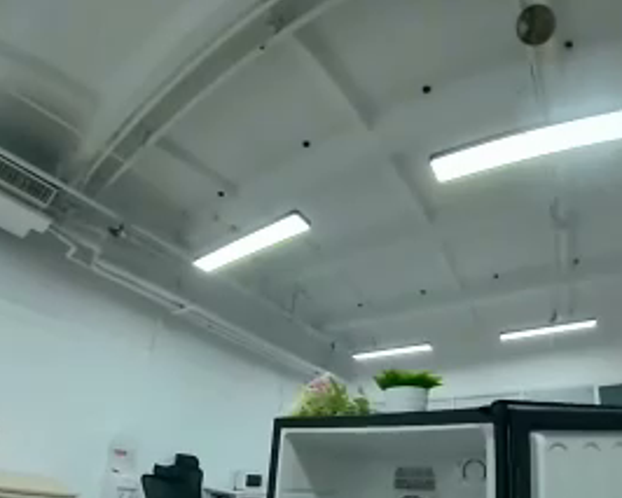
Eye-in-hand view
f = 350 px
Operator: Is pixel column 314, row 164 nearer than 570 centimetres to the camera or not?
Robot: yes
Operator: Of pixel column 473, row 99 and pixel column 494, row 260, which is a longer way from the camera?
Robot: pixel column 494, row 260
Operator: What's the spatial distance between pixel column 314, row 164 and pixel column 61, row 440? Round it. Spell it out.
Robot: three hundred forty-six centimetres
